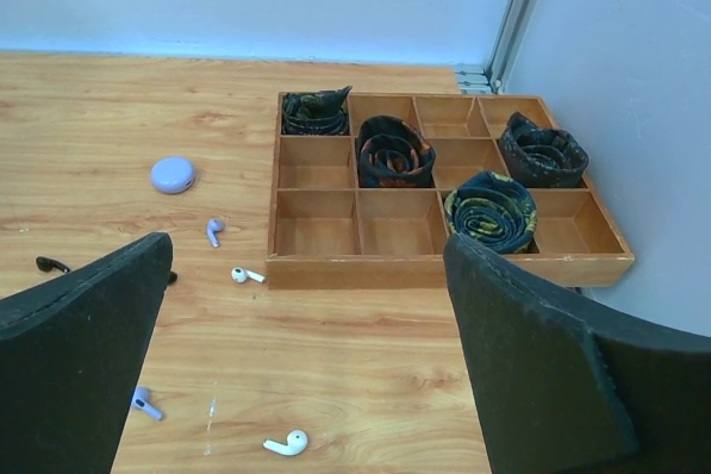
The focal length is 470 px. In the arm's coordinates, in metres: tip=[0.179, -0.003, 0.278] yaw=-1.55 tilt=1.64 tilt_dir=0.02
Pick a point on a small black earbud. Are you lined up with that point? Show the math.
Small black earbud: at (45, 264)
Spot straight below the gripper: (302, 468)
Error right in the picture: about -0.258 m
Error up in the picture: about 0.170 m
Picture right, in the arm's axes = (cos(yaw), sin(yaw)) = (cos(-1.55), sin(-1.55)) = (0.021, -1.000)
Picture up, in the arm's axes = (-sin(yaw), cos(yaw)) = (1.000, 0.021)
Move = error right * picture right + error up * picture up = -0.258 * (0.021, -1.000) + 0.170 * (1.000, 0.021) = (0.165, 0.262) m
Goal = tip + move = (0.179, -0.003) + (0.165, 0.262) = (0.344, 0.259) m
Length of the move = sqrt(0.165^2 + 0.262^2) = 0.310 m
Lined up (within 0.02 m)? 0.310 >= 0.02, so no
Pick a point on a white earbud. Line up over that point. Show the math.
White earbud: at (297, 444)
Spot straight below the gripper: (302, 468)
Error right in the picture: about -0.005 m
Error up in the picture: about 0.014 m
Picture right, in the arm's axes = (cos(yaw), sin(yaw)) = (cos(-1.55), sin(-1.55)) = (0.021, -1.000)
Picture up, in the arm's axes = (-sin(yaw), cos(yaw)) = (1.000, 0.021)
Move = error right * picture right + error up * picture up = -0.005 * (0.021, -1.000) + 0.014 * (1.000, 0.021) = (0.014, 0.005) m
Goal = tip + move = (0.179, -0.003) + (0.014, 0.005) = (0.193, 0.002) m
Length of the move = sqrt(0.014^2 + 0.005^2) = 0.015 m
Lined up to begin with (within 0.02 m)? 0.015 < 0.02, so yes
